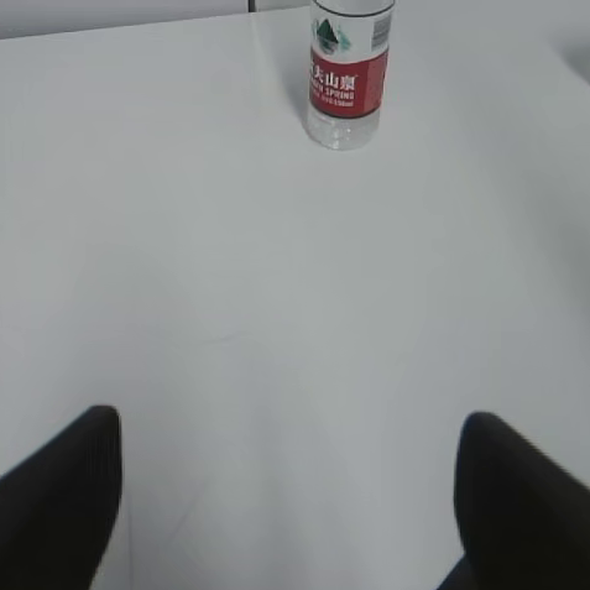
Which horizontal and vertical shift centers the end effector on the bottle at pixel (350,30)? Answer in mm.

right by 44 millimetres, up by 80 millimetres

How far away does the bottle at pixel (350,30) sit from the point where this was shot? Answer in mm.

441 millimetres

